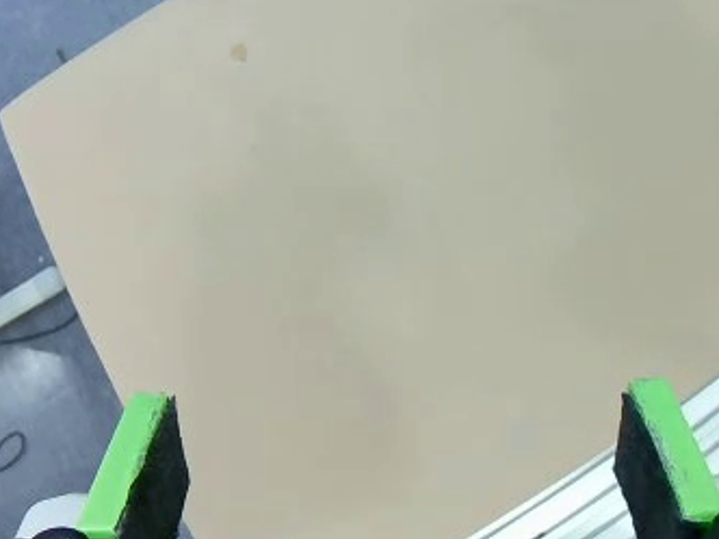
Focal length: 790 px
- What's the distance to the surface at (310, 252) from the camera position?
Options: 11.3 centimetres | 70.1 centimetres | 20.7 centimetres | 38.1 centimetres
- 70.1 centimetres
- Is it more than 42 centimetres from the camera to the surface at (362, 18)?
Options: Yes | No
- Yes
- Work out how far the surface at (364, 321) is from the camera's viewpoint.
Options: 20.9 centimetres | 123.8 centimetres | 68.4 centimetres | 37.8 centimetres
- 68.4 centimetres
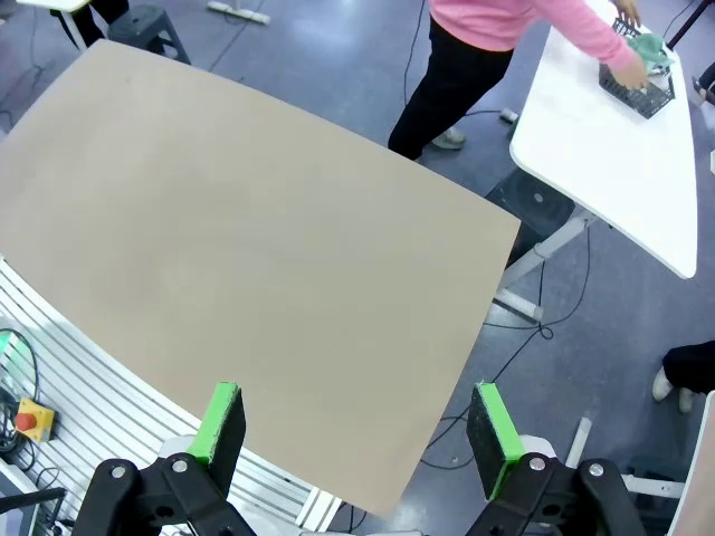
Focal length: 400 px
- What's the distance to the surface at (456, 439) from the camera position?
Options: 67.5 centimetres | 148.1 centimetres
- 148.1 centimetres
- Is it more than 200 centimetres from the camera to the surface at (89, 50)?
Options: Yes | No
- No
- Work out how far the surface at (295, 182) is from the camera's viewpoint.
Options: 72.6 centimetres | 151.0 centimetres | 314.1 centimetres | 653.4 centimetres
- 72.6 centimetres
